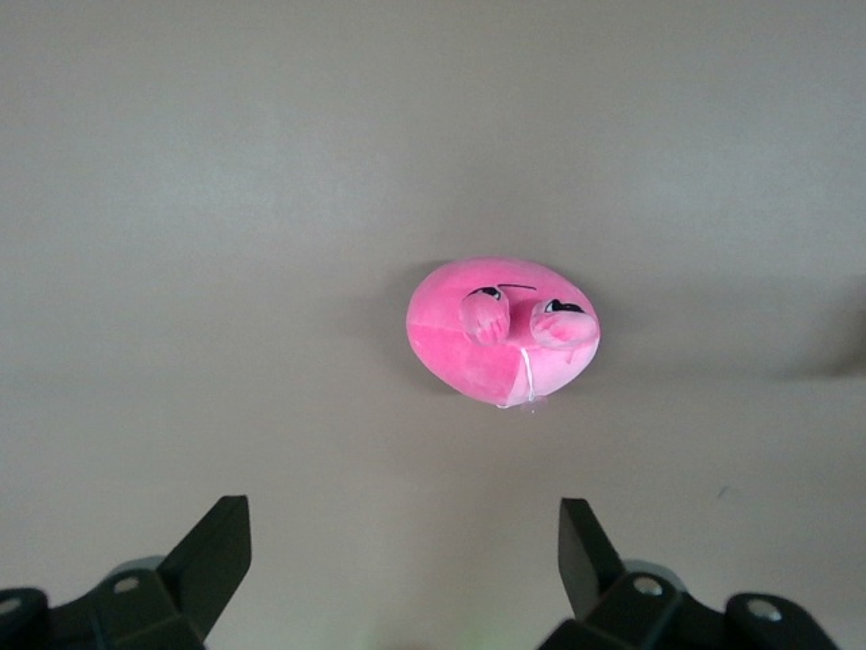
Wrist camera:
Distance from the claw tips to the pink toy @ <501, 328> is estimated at 264 mm.
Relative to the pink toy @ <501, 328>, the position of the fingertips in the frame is lower.
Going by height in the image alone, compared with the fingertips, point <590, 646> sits lower.
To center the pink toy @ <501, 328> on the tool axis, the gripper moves 60 mm right and 42 mm up.
